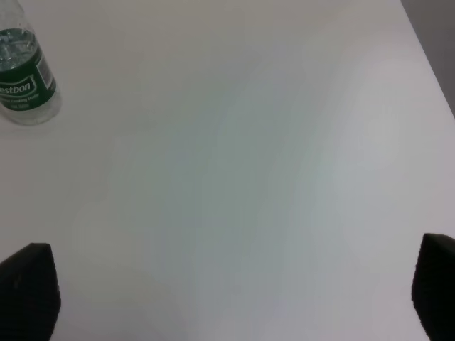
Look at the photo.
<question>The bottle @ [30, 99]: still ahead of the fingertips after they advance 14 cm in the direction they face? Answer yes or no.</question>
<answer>Yes.</answer>
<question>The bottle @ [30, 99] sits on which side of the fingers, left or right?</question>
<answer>left</answer>
